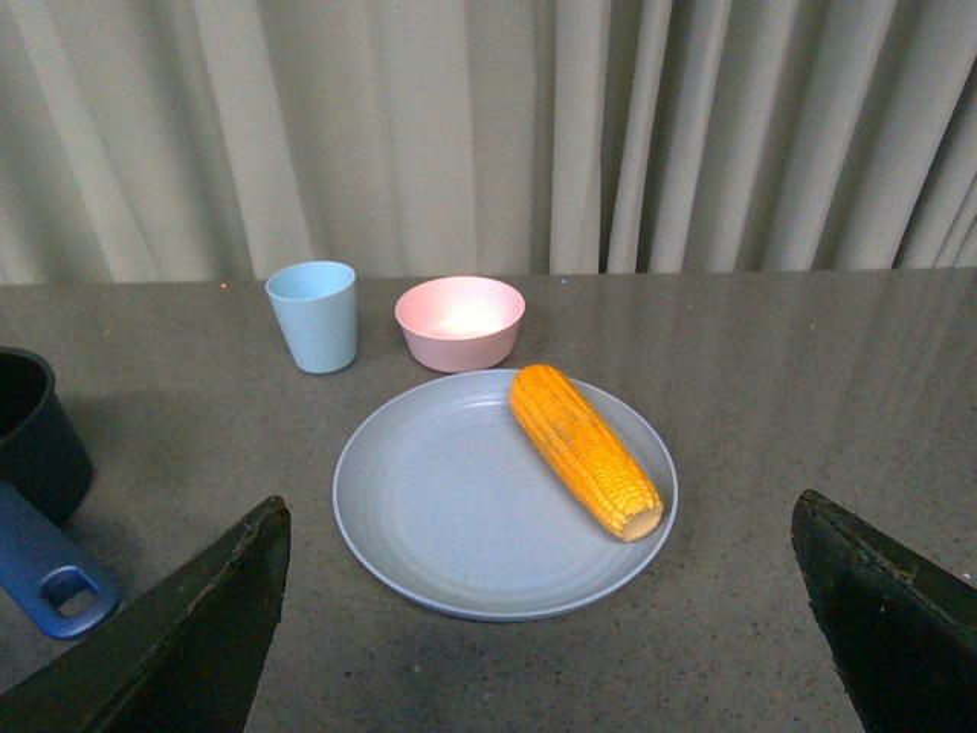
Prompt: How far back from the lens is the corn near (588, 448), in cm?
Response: I'd estimate 39.3 cm.

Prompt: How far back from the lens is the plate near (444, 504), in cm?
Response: I'd estimate 41.1 cm.

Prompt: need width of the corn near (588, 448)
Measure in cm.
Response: Roughly 4.8 cm.

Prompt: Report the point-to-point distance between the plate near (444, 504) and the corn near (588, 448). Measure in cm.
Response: 10.4 cm or so.

